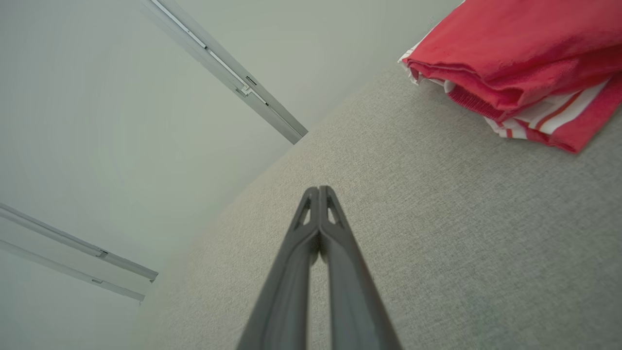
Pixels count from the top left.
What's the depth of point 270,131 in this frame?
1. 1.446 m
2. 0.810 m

2. 0.810 m

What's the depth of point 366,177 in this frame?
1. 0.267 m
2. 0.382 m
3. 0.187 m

1. 0.267 m

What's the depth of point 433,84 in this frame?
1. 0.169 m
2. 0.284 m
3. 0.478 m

2. 0.284 m

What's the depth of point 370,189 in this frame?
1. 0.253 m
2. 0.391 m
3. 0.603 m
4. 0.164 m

1. 0.253 m

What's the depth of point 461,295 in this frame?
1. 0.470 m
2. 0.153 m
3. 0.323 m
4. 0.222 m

2. 0.153 m

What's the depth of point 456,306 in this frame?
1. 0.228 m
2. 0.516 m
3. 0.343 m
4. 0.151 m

4. 0.151 m

